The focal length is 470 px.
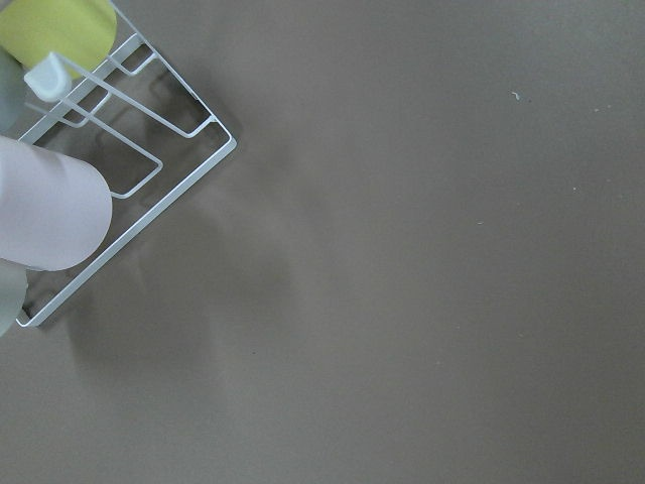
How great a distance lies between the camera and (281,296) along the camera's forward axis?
14.50 inches

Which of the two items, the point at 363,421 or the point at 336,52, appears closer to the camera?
the point at 363,421

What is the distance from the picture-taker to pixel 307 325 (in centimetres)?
36.3

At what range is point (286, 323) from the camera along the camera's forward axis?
0.365 m

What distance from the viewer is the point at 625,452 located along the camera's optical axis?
32.7cm

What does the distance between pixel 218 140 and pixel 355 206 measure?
12.7 centimetres

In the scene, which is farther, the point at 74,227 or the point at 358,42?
the point at 358,42

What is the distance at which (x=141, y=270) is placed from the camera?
38.4 cm

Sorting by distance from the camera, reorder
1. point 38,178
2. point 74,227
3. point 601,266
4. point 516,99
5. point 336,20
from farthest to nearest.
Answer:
point 336,20 > point 516,99 > point 601,266 > point 74,227 > point 38,178

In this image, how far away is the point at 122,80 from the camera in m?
0.406

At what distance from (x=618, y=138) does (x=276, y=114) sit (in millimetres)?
266

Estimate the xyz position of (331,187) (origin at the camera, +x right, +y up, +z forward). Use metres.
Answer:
(0.006, 0.046, 0.375)

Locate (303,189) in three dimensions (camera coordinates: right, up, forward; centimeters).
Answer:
(-1.5, 4.5, 37.8)

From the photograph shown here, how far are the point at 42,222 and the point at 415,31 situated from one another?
30.9 cm

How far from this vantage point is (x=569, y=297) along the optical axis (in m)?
0.344

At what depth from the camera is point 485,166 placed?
1.193ft

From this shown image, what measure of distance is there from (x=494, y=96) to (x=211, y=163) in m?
0.233

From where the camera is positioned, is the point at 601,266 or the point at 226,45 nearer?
the point at 601,266

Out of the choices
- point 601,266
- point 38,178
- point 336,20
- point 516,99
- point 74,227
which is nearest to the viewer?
point 38,178

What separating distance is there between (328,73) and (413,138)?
90mm

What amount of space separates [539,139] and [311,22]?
20.9cm

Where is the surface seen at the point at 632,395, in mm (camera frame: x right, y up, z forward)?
(220, -107, 331)

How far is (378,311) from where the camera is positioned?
35.8cm
